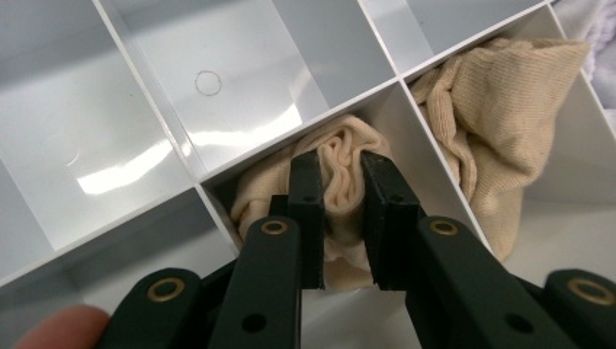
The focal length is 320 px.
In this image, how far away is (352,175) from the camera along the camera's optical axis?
0.287 feet

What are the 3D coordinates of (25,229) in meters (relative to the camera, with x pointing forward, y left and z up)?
(0.112, 0.101, -0.019)

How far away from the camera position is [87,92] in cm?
12.1

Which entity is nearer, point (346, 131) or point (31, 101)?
point (346, 131)

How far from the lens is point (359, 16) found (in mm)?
89

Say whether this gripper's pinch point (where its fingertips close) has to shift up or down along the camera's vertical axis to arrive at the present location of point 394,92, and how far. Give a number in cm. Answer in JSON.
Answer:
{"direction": "up", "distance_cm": 3.2}

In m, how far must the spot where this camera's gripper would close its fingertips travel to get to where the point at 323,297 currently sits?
0.049

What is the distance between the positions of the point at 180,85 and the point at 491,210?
0.419 feet

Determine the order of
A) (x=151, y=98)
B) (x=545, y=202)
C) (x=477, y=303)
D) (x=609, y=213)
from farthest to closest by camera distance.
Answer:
(x=545, y=202) → (x=609, y=213) → (x=151, y=98) → (x=477, y=303)

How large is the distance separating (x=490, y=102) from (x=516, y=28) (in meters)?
0.036

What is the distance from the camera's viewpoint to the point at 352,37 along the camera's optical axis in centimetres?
9.8

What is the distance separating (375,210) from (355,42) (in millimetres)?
55

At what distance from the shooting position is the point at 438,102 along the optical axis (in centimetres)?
10.9

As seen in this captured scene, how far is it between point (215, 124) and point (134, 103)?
0.032 meters

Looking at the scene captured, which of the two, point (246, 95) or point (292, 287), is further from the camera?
point (246, 95)

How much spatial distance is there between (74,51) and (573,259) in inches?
7.64

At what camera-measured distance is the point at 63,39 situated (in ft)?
0.386

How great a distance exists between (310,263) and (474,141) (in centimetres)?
7.8

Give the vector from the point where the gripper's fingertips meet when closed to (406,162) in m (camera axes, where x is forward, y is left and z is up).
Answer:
(-0.010, -0.023, 0.012)

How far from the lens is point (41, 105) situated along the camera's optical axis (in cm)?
11.8

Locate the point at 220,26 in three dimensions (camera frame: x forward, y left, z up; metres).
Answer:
(0.134, 0.037, 0.063)

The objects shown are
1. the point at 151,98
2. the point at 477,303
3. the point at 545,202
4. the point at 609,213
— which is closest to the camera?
the point at 477,303

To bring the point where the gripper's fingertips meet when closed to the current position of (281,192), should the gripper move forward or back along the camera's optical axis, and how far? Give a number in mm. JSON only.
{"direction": "back", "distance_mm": 26}

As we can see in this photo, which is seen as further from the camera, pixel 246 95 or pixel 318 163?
pixel 246 95

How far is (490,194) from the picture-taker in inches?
4.24

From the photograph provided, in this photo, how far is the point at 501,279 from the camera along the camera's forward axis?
5.4cm

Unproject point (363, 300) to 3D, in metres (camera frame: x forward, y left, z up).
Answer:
(0.134, -0.024, -0.053)
